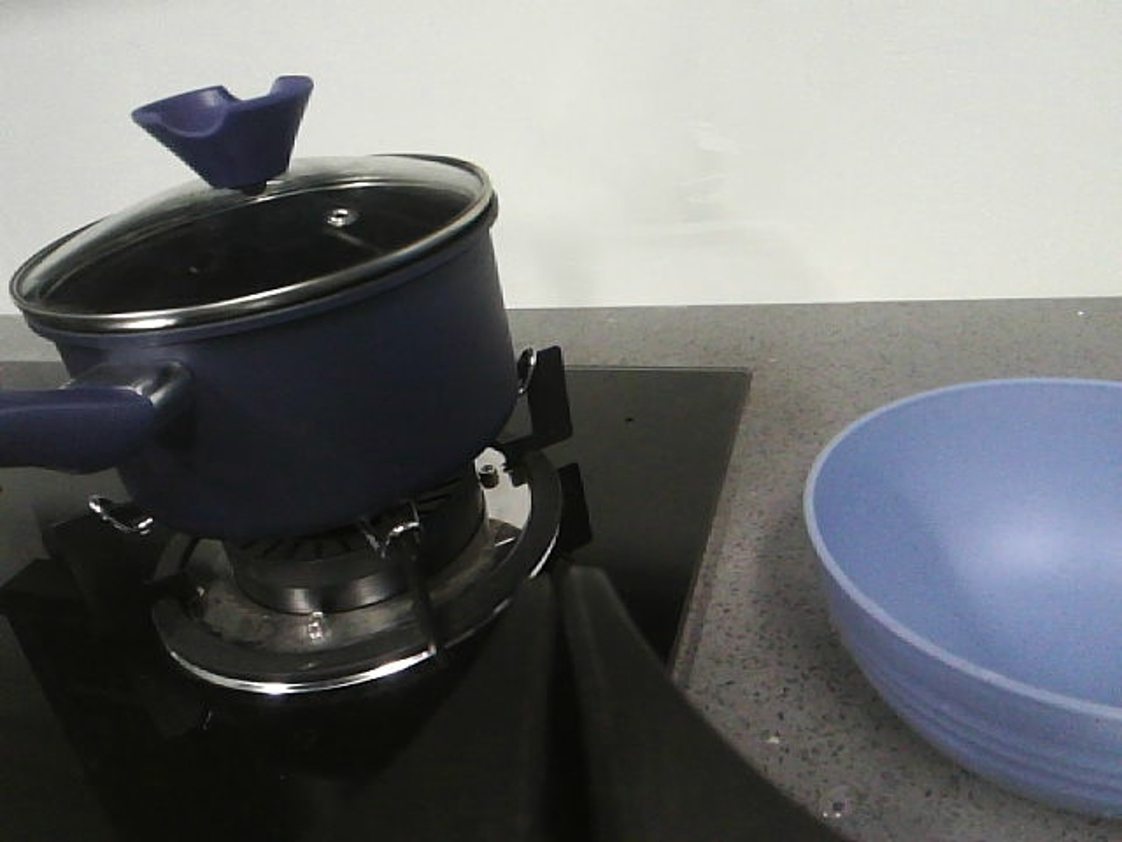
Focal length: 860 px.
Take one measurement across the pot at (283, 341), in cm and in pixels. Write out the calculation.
Real size ≈ 14.2 cm
Opposite edges: (258, 99), (258, 535)
Size in pixels = 535 - 99 = 436 px
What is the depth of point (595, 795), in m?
0.07
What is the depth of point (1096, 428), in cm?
28.9
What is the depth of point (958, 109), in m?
0.50
